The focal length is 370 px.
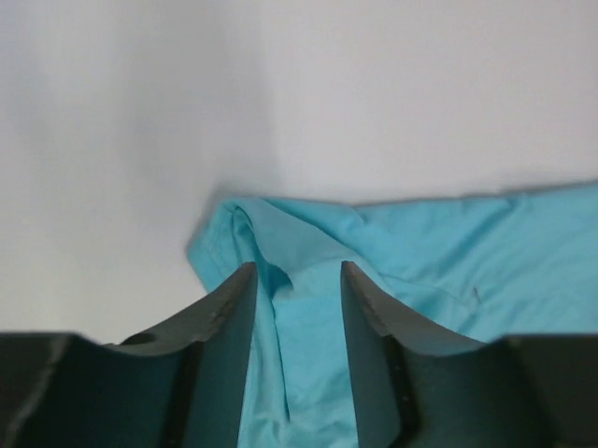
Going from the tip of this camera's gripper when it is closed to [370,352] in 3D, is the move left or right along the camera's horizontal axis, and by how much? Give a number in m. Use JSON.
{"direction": "right", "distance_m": 0.019}

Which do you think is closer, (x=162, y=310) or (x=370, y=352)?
(x=370, y=352)

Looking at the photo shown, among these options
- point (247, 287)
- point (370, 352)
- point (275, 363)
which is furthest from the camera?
point (275, 363)

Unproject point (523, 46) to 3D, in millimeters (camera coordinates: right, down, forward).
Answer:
(192, -147, 314)

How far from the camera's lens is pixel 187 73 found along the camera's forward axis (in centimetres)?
25.2

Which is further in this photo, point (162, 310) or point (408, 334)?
point (162, 310)

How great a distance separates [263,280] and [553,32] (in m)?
0.327

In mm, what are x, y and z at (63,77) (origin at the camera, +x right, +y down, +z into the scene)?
(-152, -90, 236)

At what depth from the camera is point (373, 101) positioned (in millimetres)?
283

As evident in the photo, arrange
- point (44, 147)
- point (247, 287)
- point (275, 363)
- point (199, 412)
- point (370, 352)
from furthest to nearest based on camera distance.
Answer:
point (275, 363) > point (44, 147) > point (247, 287) > point (370, 352) > point (199, 412)

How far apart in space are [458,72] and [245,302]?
27.6 cm

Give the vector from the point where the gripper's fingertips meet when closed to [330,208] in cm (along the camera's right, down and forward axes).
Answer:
(2.5, -2.6, 12.9)

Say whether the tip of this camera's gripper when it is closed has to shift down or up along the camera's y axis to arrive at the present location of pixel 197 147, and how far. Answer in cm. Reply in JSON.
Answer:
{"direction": "up", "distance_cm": 6.8}

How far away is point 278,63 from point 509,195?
22.6 cm

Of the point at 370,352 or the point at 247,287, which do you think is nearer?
the point at 370,352

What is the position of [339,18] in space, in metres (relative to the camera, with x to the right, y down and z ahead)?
(0.029, -0.148, 0.272)

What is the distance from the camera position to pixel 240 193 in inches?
10.64

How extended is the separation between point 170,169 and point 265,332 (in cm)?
13.9

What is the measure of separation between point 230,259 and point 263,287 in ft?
0.105

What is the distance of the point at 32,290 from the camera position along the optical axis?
249 mm

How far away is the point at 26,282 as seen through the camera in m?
0.248

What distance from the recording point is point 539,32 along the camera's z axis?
317 millimetres

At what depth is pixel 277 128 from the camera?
269mm

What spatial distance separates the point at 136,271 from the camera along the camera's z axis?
26.2cm

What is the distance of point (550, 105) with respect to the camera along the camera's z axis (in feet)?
1.075

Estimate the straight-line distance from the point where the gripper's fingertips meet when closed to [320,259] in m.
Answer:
0.099

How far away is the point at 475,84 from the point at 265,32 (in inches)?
6.95
